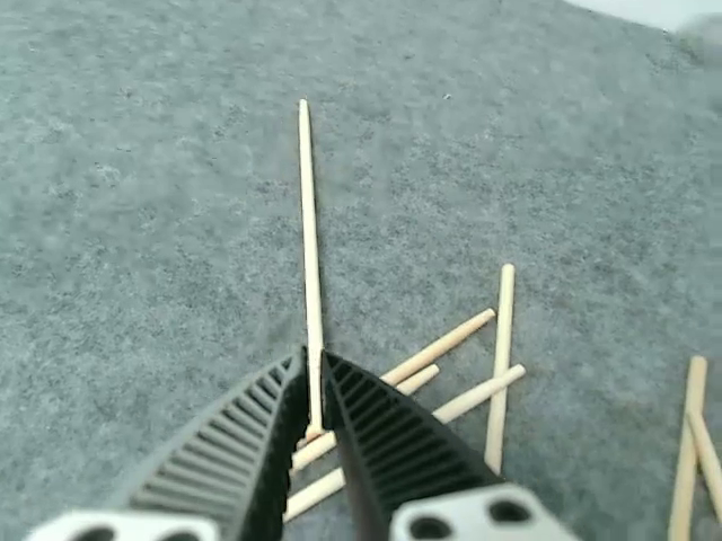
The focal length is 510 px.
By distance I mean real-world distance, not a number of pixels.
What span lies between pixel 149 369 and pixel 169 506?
0.111 meters

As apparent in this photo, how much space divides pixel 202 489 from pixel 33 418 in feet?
0.385

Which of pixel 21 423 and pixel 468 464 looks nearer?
pixel 468 464

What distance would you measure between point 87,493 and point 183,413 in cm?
3.5

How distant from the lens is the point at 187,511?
77 millimetres

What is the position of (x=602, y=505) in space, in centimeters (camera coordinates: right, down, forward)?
(8.2, 7.8, 16.9)

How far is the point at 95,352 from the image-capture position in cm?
18.1

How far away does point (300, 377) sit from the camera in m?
0.119

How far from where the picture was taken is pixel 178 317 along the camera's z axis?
191 mm

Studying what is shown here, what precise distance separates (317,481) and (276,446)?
62 millimetres

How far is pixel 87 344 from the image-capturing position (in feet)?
0.597

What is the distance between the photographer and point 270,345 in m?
0.188

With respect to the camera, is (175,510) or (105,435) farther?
(105,435)

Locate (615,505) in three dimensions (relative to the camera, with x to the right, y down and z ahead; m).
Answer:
(0.086, 0.078, 0.169)

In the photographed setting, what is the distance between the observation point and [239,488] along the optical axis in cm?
8.2

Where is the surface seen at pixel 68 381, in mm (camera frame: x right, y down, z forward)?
(-96, 38, 174)

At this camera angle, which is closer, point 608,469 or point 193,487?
point 193,487

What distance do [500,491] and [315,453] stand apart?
0.083m

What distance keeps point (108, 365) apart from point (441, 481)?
0.449ft

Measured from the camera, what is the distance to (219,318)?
0.192m

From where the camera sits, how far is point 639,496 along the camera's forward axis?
171mm
